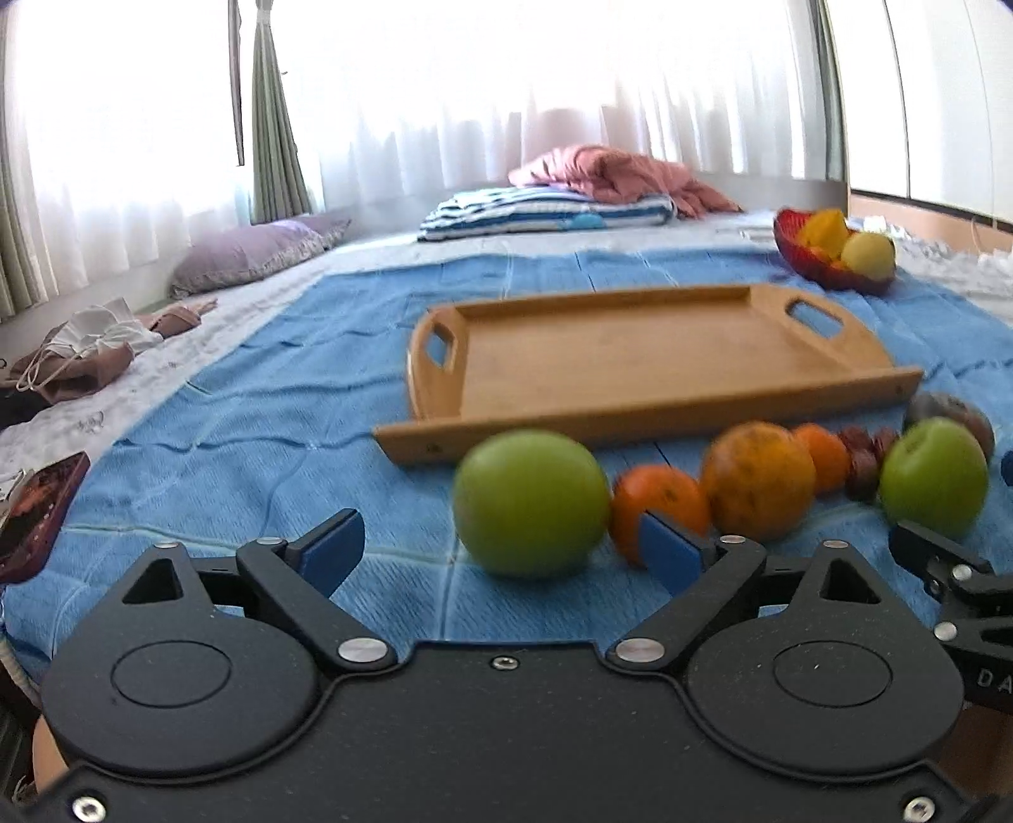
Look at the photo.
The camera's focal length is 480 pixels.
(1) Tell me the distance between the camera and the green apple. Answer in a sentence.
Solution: The depth is 0.161 meters.
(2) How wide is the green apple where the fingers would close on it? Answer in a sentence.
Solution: I'd say 0.059 meters.
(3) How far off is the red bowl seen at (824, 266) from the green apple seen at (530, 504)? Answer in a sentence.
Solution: It's about 0.607 meters.
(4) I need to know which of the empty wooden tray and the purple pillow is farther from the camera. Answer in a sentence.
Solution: It's the purple pillow.
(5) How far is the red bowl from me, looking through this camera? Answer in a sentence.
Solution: It's 0.527 meters away.
